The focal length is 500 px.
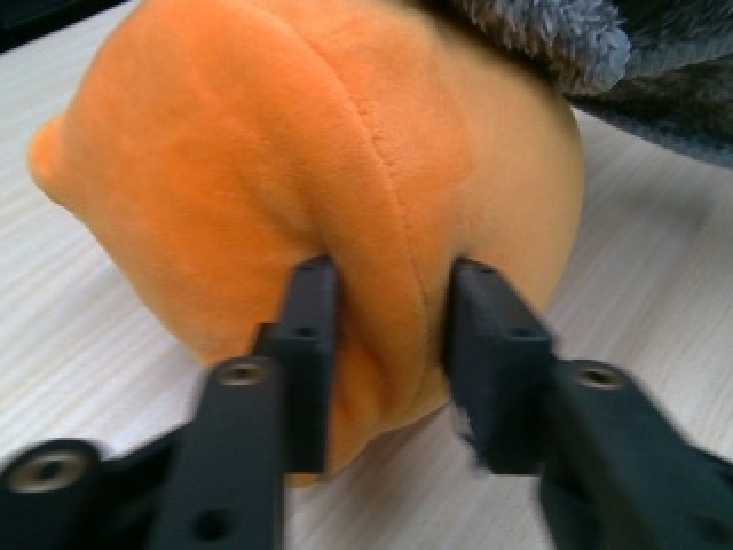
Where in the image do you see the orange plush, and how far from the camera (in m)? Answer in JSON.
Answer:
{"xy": [301, 138], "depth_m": 0.097}

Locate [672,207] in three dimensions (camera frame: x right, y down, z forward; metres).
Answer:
(0.118, -0.026, 0.194)

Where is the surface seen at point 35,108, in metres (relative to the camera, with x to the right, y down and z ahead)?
(-0.193, -0.097, 0.282)

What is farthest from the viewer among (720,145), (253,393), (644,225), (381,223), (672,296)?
(644,225)

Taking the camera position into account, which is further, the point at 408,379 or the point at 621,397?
the point at 408,379

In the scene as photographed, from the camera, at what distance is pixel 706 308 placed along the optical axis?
163 millimetres

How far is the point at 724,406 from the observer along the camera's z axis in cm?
14.2

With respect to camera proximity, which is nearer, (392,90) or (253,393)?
(253,393)

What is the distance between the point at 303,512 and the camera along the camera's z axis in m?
0.13

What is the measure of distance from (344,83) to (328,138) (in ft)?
0.04

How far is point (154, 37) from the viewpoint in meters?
0.09

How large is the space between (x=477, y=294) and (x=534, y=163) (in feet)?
0.17

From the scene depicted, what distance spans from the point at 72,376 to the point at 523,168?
154 mm

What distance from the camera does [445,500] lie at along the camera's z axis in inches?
5.14

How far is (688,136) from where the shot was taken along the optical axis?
0.486 feet

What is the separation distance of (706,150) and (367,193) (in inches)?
4.62

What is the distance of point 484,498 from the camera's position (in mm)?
130

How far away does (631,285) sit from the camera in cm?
17.2
